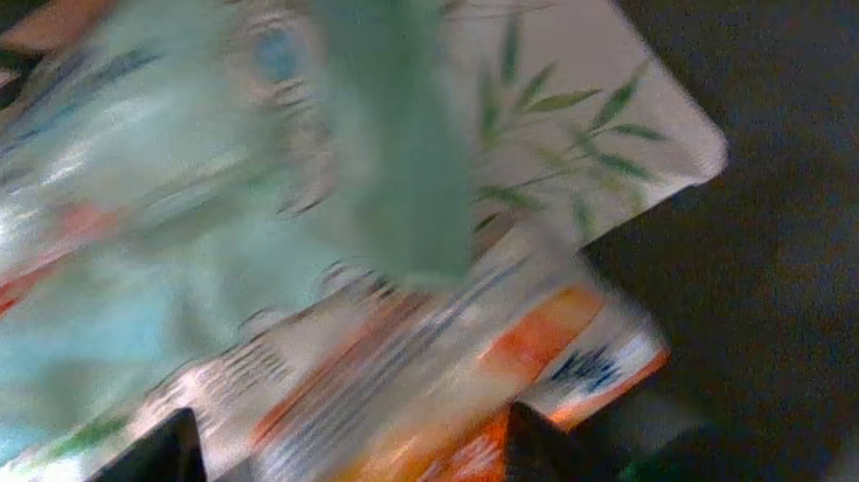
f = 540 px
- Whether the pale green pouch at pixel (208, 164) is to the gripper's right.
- No.
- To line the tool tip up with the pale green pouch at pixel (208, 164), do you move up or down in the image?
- Up.
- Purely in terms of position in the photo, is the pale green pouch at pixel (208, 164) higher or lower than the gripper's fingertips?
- Higher.
